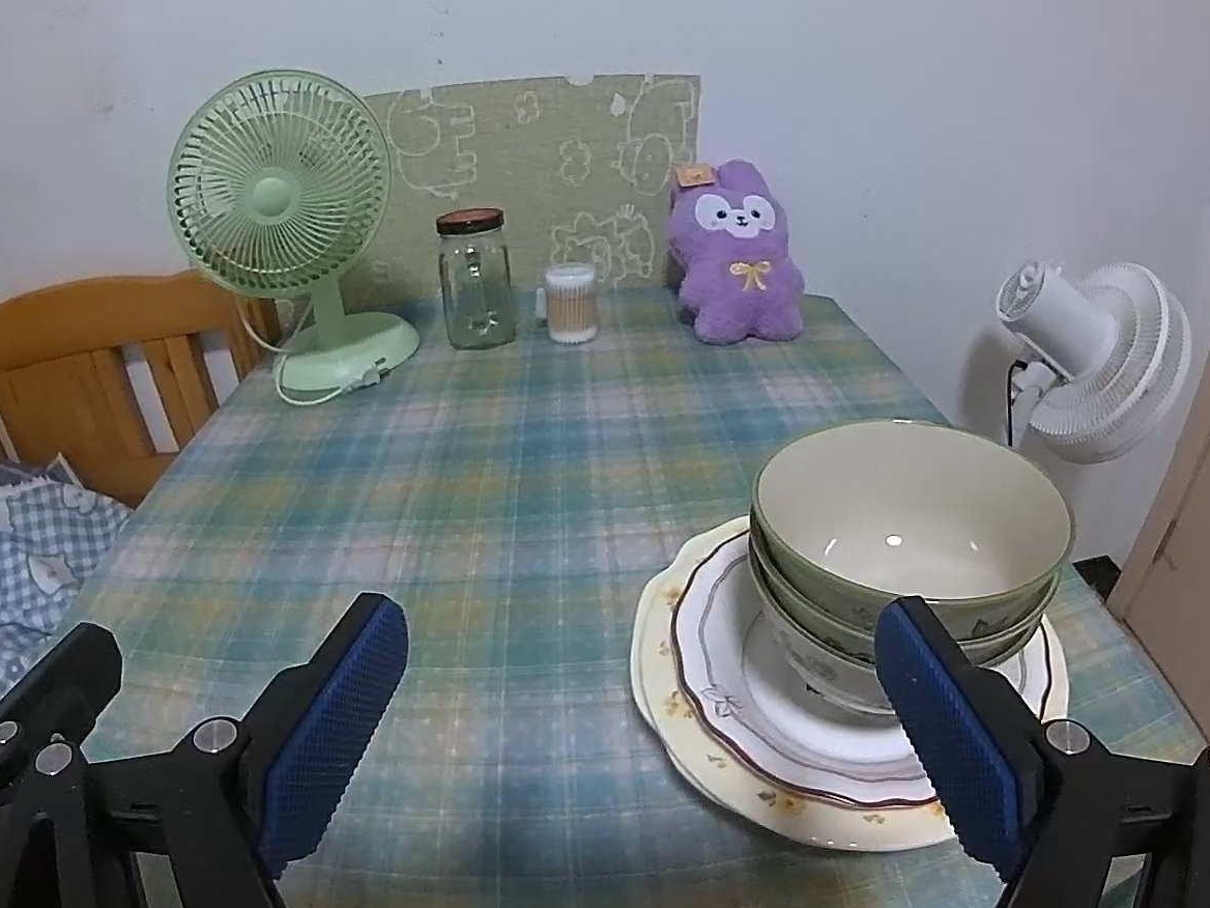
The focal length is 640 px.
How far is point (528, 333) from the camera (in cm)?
69.7
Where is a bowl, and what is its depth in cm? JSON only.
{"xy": [870, 514], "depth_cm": 26.5}
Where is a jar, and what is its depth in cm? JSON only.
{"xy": [473, 261], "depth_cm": 60.9}
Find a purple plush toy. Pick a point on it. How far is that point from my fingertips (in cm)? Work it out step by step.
Where the fingertips would meet: pixel (645, 605), depth ≈ 12.9 cm
Purple plush toy: pixel (726, 229), depth ≈ 65.2 cm
Forward = object depth - fingertip depth = 65.2 - 12.9 = 52.3 cm
Right of the fingertips ≈ 9.1 cm
Down from the fingertips ≈ -24.8 cm
Distance = √(forward² + right² + down²) = √(52.3² + 9.1² + (-24.8)²) = 58.6 cm
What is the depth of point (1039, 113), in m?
0.693
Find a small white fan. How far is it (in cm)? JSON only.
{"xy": [1106, 341], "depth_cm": 65.1}
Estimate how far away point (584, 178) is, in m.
0.712
